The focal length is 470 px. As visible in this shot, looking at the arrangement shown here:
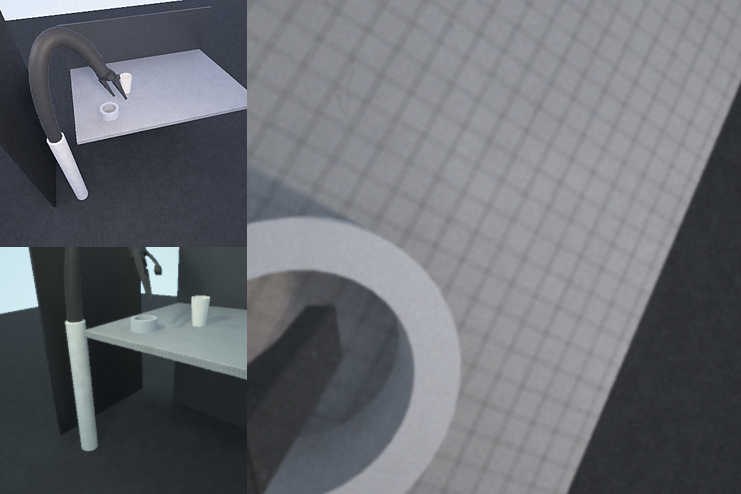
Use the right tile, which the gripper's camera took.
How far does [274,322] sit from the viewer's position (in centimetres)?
20.1

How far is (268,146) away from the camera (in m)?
0.194

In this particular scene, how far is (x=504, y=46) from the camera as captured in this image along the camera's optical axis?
0.221m

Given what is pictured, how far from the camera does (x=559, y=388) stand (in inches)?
9.62

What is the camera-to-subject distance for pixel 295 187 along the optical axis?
0.199 metres

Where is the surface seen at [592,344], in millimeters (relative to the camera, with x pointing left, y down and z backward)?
(-53, 50, -249)

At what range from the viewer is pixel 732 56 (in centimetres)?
26.4

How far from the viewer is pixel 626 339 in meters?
0.255

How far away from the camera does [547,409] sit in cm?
24.3

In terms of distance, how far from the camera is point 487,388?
0.763ft

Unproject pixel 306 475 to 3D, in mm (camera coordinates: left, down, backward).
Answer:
(67, 81, -179)
